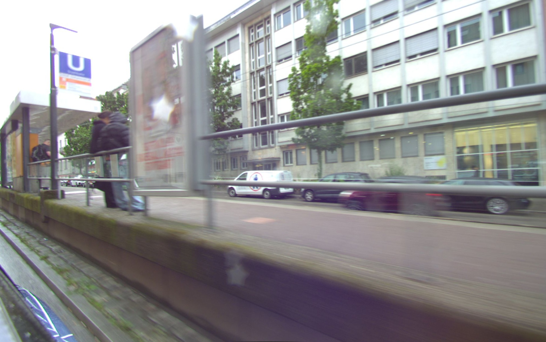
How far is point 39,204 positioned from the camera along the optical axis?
254 inches

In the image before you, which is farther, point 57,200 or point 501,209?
point 501,209

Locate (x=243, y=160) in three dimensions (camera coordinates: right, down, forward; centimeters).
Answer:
(-21, -8, 229)

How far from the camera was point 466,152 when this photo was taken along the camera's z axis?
1.32 meters

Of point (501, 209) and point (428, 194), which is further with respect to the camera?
point (501, 209)

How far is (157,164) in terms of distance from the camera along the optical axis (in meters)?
3.20

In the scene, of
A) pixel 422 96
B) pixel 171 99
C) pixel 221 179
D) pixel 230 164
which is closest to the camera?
pixel 422 96

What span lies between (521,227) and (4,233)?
43.5 feet

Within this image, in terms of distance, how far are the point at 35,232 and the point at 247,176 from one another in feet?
24.4

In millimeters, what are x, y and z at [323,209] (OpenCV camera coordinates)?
(2191, 1518, 11335)

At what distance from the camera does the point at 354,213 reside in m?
10.3

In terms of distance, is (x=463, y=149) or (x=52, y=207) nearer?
(x=463, y=149)

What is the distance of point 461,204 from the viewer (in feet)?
29.7

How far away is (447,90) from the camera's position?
1382 mm

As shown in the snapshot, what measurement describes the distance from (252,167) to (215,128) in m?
0.53

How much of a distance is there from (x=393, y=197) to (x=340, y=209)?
1.95 m

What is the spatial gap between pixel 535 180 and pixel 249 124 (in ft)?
5.27

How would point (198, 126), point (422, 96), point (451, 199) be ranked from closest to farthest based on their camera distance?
point (422, 96) < point (198, 126) < point (451, 199)

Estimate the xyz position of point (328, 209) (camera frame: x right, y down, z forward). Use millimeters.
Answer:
(2398, 1522, 11303)

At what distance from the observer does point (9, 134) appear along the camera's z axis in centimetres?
1157

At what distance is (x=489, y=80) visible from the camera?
1276 millimetres

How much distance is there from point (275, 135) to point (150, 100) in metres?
1.97

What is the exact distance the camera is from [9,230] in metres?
7.39
